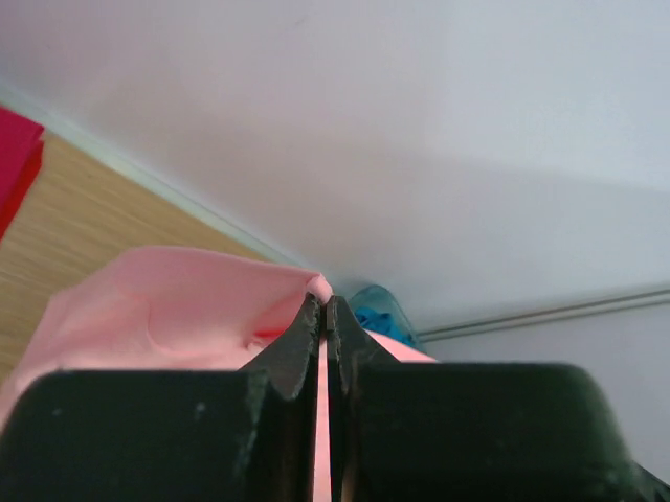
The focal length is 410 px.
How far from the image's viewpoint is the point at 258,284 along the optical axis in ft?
0.745

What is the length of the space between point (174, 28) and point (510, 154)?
0.449 m

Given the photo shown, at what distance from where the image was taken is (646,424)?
729 mm

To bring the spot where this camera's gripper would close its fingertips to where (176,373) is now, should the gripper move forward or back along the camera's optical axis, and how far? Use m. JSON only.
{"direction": "back", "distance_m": 0.115}

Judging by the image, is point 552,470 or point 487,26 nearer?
point 552,470

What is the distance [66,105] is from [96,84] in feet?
0.249

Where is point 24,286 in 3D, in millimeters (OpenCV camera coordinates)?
(-392, 41, 512)

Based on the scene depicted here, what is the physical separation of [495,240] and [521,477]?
29.83 inches

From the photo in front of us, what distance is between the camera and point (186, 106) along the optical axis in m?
0.553

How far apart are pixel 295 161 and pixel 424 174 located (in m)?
0.194

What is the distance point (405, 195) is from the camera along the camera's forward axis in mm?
658

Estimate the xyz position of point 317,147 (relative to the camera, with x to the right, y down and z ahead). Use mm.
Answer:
(-26, -152, 594)

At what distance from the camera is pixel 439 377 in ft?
0.111

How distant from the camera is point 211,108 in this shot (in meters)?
0.551

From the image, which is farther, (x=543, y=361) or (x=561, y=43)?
(x=543, y=361)

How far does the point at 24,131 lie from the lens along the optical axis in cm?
51.9

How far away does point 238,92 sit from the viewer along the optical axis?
1.725 feet

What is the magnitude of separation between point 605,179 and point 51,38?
74.5 cm

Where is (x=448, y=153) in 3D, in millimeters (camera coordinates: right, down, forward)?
(157, -140, 574)

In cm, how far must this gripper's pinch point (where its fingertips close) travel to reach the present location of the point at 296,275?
7.5

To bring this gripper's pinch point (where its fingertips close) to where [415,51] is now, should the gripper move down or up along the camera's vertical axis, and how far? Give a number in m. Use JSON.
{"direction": "up", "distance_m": 0.241}

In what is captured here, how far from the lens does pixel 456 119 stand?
524 mm

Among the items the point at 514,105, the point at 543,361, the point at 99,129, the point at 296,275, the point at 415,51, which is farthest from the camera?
the point at 543,361

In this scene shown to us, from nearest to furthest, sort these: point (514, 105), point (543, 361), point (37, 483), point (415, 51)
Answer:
1. point (37, 483)
2. point (415, 51)
3. point (514, 105)
4. point (543, 361)

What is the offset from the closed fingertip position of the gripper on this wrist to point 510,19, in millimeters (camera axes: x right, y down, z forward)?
(179, -253, 259)

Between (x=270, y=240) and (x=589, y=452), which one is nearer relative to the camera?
(x=589, y=452)

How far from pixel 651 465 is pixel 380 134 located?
728 millimetres
